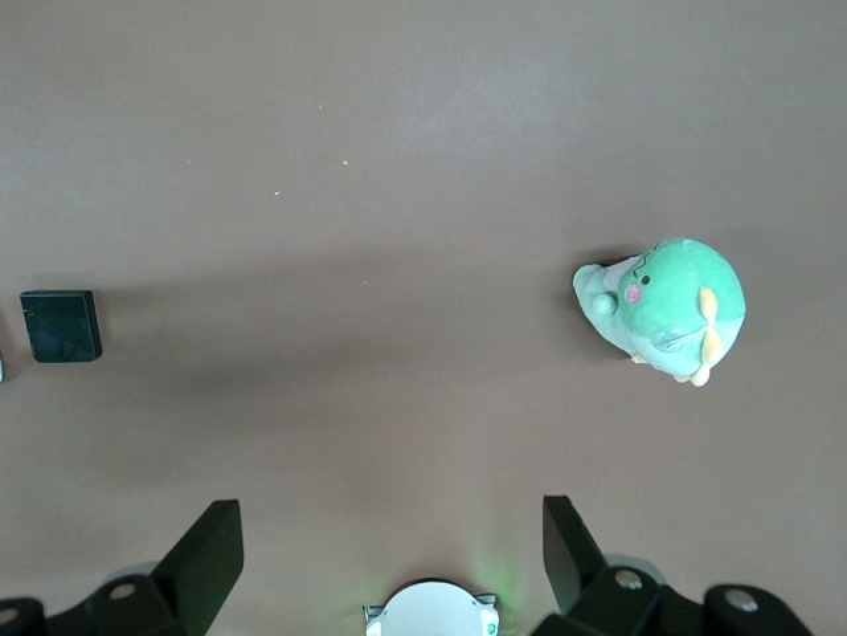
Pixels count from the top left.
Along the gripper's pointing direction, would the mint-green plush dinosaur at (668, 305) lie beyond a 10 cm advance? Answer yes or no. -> Yes.
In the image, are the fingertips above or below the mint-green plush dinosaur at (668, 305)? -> In the image, the fingertips are below the mint-green plush dinosaur at (668, 305).
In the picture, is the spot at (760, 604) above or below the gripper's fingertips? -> The spot at (760, 604) appears below the gripper's fingertips in the picture.
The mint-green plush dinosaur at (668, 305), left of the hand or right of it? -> Right, that's it.
